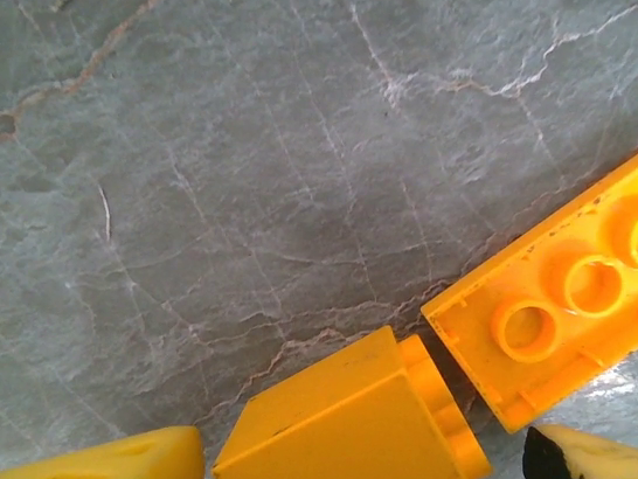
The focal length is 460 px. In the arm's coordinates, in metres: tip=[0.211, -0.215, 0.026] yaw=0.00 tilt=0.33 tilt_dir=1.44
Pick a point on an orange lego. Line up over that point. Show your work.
Orange lego: at (631, 256)
Going straight down, the gripper lands at: (355, 450)
Offset right in the picture: about 0.056 m
Offset up in the picture: about 0.038 m
Picture right, in the arm's axes = (cos(yaw), sin(yaw)) = (cos(0.00), sin(0.00)) = (1.000, 0.000)
Picture up, in the arm's axes = (-sin(yaw), cos(yaw)) = (0.000, 1.000)
Move = offset right * picture right + offset up * picture up = 0.056 * (1.000, 0.000) + 0.038 * (0.000, 1.000) = (0.056, 0.038) m
New position = tip + move = (0.211, -0.215) + (0.056, 0.038) = (0.267, -0.177) m
Distance to move = sqrt(0.056^2 + 0.038^2) = 0.068 m
Already lined up (within 0.02 m)? 0.068 >= 0.02, so no
